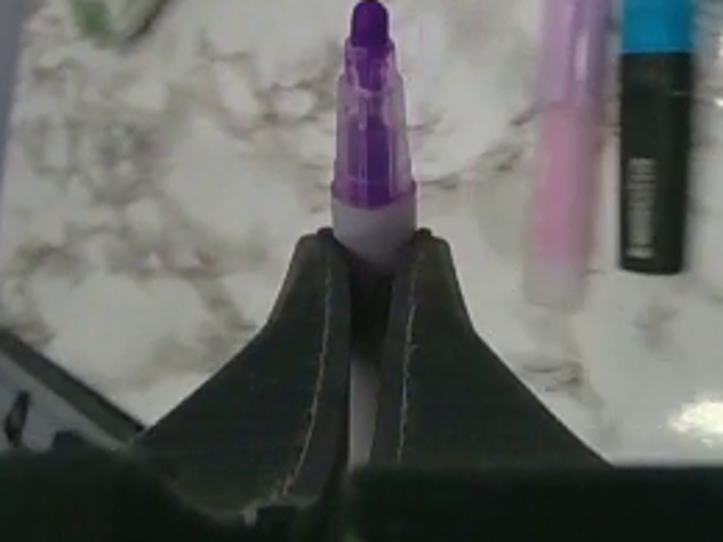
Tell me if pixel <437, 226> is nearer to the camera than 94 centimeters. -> yes
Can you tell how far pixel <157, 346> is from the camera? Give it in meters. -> 0.625 meters
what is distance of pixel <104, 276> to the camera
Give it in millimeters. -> 674 millimeters
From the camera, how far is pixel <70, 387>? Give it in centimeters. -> 69.8 centimeters
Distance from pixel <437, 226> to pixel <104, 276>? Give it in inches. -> 11.5 inches
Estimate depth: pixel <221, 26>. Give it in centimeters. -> 57.8 centimeters
